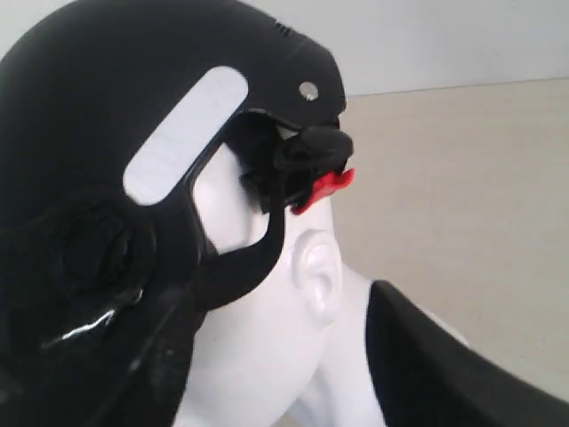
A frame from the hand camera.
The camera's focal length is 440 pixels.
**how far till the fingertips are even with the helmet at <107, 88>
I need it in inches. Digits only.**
3.3

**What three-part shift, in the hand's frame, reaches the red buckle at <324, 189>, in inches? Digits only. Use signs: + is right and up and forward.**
[0.8, 0.2, 3.3]

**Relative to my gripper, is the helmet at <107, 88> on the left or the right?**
left

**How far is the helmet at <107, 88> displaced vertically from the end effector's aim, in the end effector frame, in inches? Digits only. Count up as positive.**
1.9

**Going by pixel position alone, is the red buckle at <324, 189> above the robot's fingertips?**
yes

